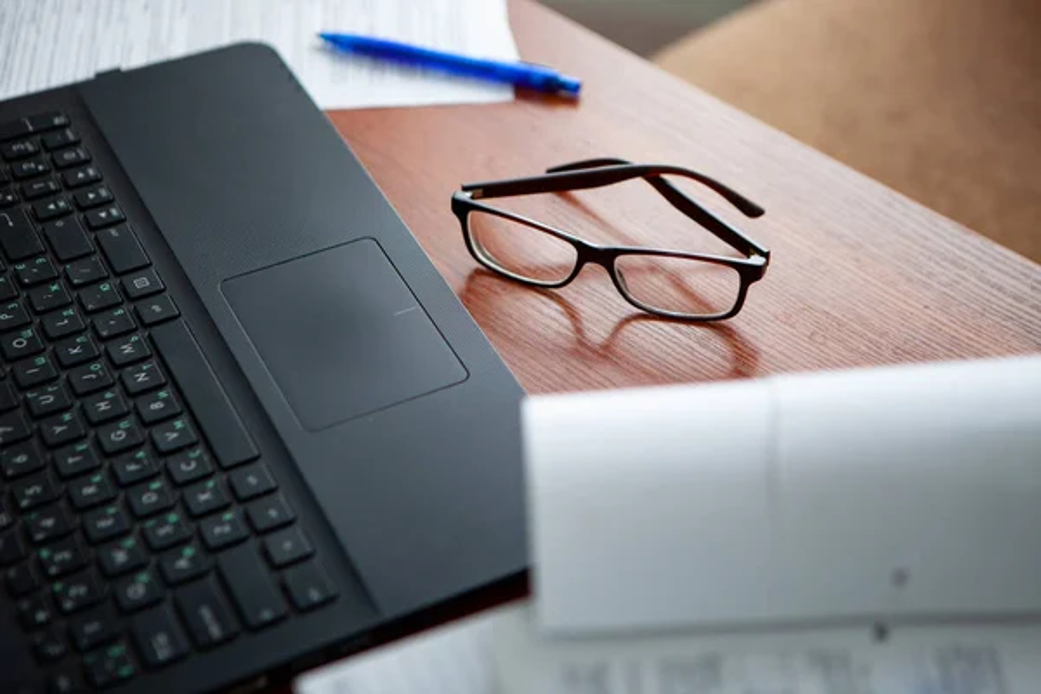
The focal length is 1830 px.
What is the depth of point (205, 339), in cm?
74.1
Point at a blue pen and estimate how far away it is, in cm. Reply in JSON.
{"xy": [458, 63], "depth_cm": 89.2}
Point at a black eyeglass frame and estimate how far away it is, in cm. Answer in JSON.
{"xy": [608, 255], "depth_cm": 78.4}
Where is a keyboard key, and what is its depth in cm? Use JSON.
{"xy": [203, 394], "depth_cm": 71.6}
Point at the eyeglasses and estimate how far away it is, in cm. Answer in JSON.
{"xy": [621, 262], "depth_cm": 80.5}
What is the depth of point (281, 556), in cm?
66.8
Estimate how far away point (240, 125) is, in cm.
83.2
